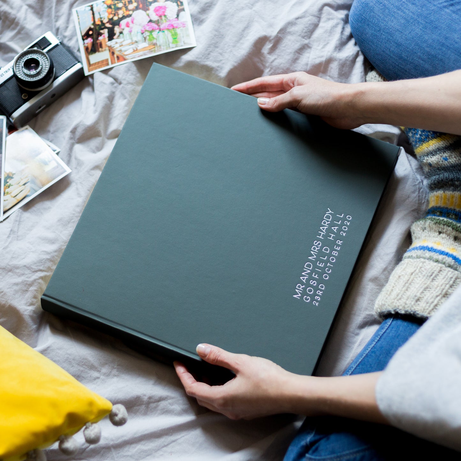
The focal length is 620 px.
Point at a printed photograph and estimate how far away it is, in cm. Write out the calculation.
Position in the image: (28, 168)
Edges: (8, 215), (38, 134)
Apparent size = √((38 - 8)² + (215 - 134)²) = 86 px
Actual size ≈ 11.2 cm
Distance from the camera = focal length × actual size / apparent size = 620 × 11.2 / 86 = 80.7 cm
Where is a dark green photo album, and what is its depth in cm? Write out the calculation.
Position in the image: (221, 226)
Edges: (41, 299), (395, 160)
Apparent size = √((395 - 41)² + (299 - 160)²) = 380 px
Actual size ≈ 46.0 cm
Distance from the camera = focal length × actual size / apparent size = 620 × 46.0 / 380 = 75.1 cm
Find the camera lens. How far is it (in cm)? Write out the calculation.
Position in the image: (33, 69)
Edges: (22, 51), (44, 87)
Apparent size = √((44 - 22)² + (87 - 51)²) = 42 px
Actual size ≈ 5.5 cm
Distance from the camera = focal length × actual size / apparent size = 620 × 5.5 / 42 = 81.2 cm
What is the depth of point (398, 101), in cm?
74.9
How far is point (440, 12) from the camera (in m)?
0.781
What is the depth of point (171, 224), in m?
0.746
